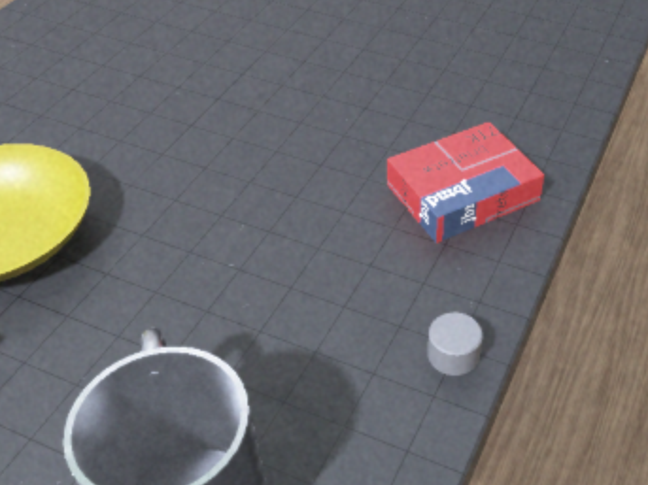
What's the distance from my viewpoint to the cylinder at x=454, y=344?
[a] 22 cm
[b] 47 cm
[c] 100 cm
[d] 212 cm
b
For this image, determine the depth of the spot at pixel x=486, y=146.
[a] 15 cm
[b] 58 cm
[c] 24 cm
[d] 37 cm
b
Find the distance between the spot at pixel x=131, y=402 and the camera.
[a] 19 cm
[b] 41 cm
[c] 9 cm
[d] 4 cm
b
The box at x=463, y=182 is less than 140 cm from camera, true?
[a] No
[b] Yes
b
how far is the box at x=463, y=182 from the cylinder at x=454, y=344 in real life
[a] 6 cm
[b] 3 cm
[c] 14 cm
c
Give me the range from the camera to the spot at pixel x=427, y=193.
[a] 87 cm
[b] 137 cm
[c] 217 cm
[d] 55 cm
d
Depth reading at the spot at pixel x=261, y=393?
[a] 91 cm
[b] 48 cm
b
